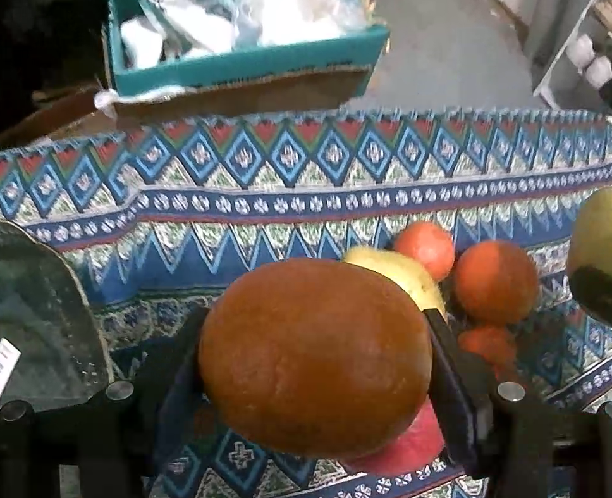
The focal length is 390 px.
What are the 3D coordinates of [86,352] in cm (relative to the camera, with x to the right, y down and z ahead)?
(-13.2, 6.5, 20.3)

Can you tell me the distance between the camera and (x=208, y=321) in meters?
0.095

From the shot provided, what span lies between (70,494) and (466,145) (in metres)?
0.427

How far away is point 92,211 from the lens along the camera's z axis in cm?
26.4

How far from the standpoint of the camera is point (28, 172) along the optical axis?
259 mm

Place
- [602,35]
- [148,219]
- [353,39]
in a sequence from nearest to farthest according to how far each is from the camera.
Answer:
[148,219] < [353,39] < [602,35]

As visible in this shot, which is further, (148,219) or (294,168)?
(294,168)

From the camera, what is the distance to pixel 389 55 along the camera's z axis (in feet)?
3.315

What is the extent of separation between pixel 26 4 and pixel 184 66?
297mm

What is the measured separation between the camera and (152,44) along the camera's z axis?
1.377ft

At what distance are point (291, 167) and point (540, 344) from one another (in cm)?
25.5

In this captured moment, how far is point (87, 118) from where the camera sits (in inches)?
22.18

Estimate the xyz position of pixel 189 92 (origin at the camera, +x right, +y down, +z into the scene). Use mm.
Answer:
(-134, -175, 402)

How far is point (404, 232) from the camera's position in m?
0.267

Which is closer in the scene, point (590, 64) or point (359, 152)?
point (359, 152)

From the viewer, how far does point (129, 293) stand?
0.762 feet

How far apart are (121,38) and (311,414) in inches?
21.13

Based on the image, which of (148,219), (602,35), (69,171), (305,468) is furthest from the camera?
(602,35)

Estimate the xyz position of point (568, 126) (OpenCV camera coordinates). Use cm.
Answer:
(31.9, -14.1, 37.5)

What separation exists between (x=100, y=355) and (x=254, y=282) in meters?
0.136

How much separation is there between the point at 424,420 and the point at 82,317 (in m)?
0.191

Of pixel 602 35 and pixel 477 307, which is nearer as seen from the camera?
pixel 477 307

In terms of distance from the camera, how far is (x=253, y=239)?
0.873 feet
